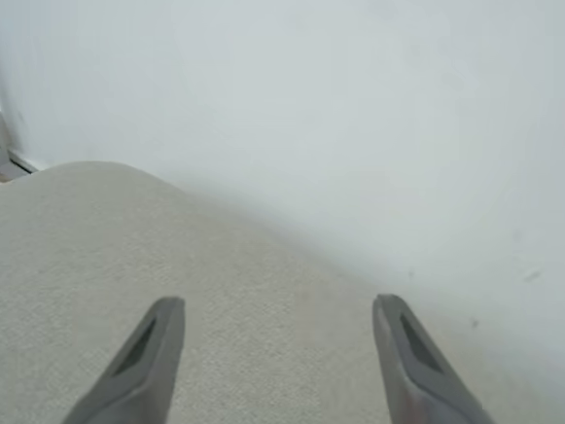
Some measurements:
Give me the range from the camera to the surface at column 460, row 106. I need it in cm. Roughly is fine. Around 45 cm
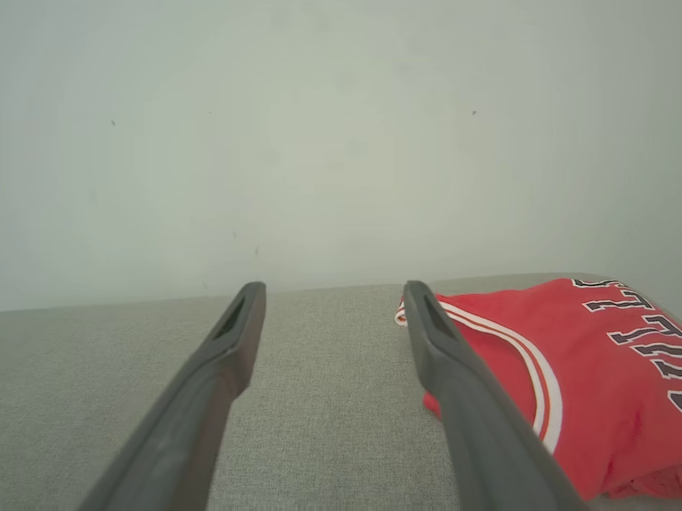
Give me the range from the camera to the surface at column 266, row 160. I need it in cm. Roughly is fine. Around 55 cm
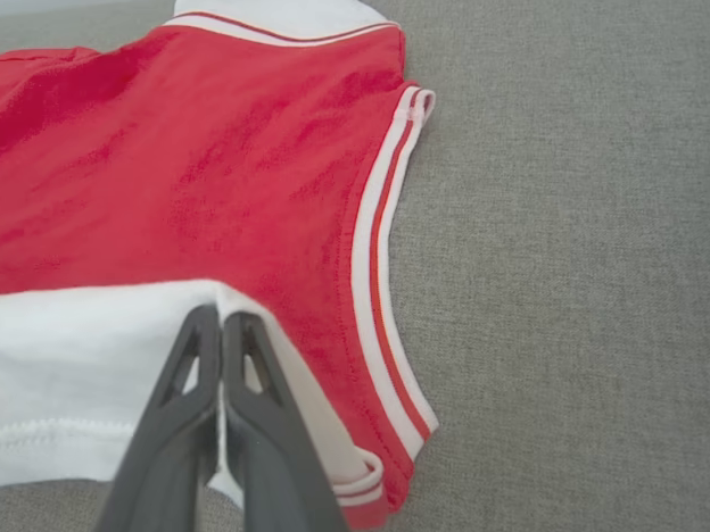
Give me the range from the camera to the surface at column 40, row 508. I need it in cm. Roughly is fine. Around 19 cm
